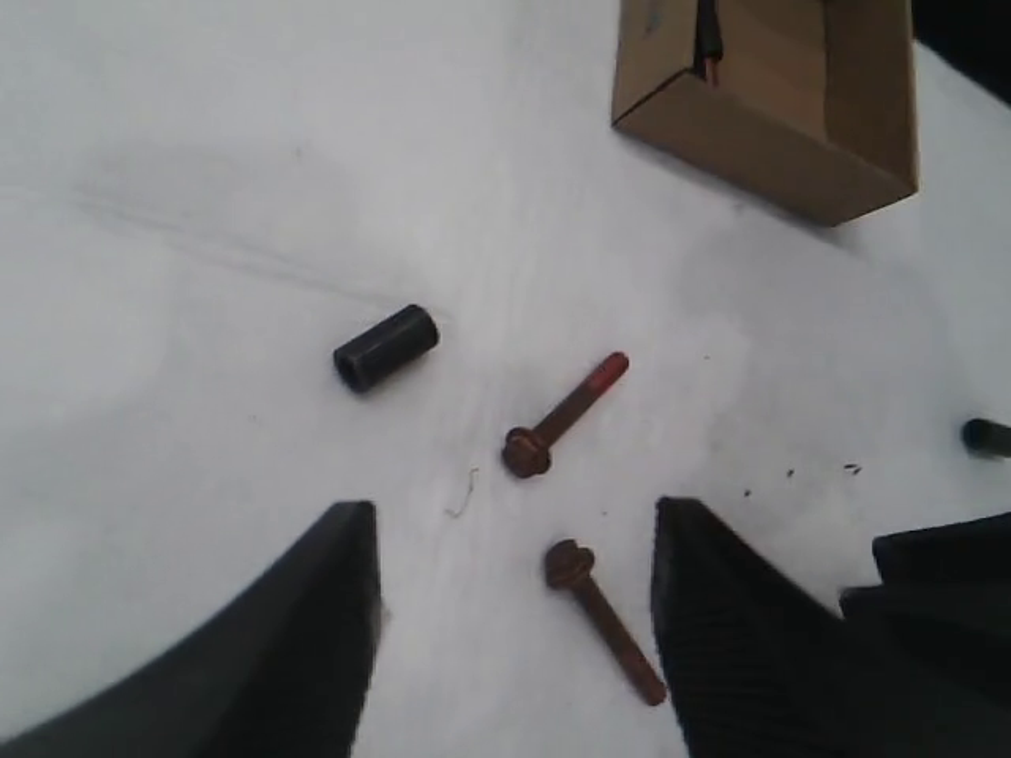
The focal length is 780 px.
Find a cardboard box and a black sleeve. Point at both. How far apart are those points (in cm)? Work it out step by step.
Cardboard box: pixel (774, 95), depth ≈ 42.4 cm
Black sleeve: pixel (386, 348), depth ≈ 26.6 cm
Difference in the image plane ≈ 23.0 cm
Depth difference = 42.4 − 26.6 = 15.8 cm
Total distance = √(difference in the image plane² + depth difference²) = √(23.0² + 15.8²) = 27.9 cm
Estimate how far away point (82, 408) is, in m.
0.230
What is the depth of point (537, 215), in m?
0.331
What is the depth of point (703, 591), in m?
0.095
